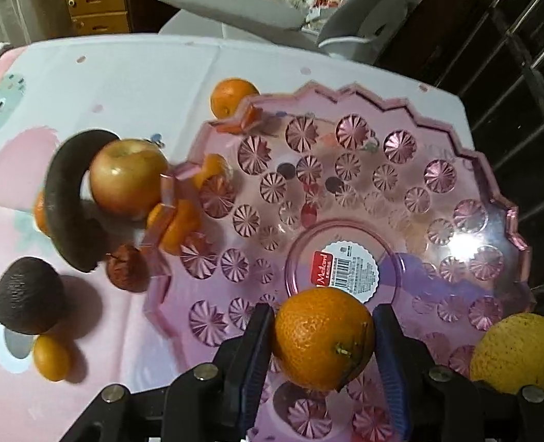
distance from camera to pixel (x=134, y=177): 21 cm.
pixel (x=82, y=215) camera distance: 20 cm.
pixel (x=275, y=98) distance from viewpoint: 22 cm.
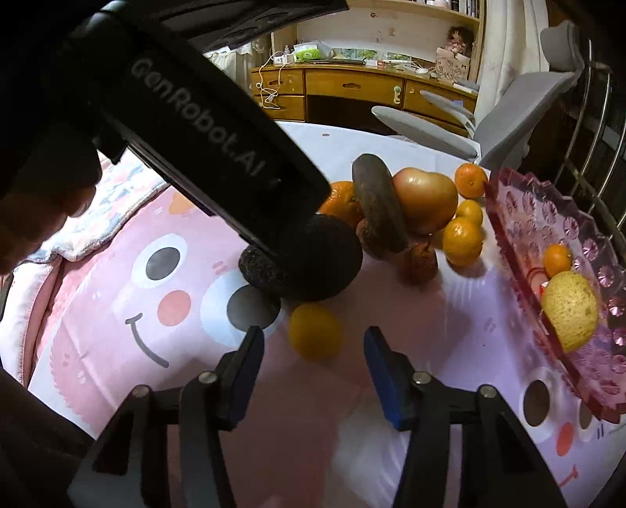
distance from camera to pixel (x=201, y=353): 15 cm.
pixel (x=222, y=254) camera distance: 20 cm.
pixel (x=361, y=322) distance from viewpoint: 16 cm.
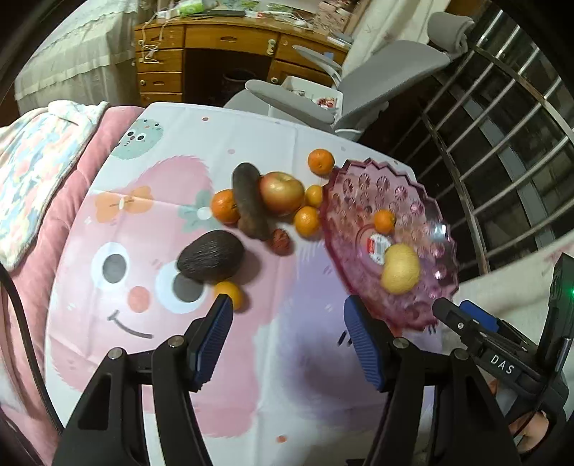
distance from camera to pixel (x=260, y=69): 90 cm.
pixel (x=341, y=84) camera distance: 73 cm.
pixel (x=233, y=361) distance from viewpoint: 23 cm.
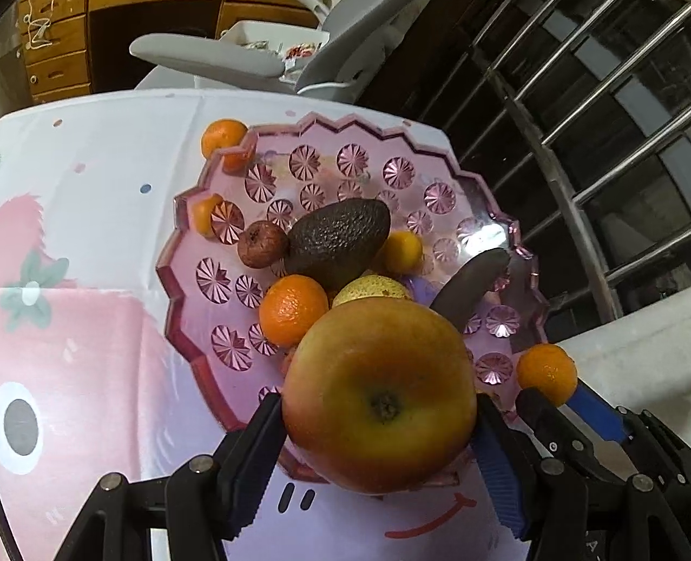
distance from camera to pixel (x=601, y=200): 34 cm.
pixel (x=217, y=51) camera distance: 34 cm.
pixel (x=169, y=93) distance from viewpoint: 31 cm.
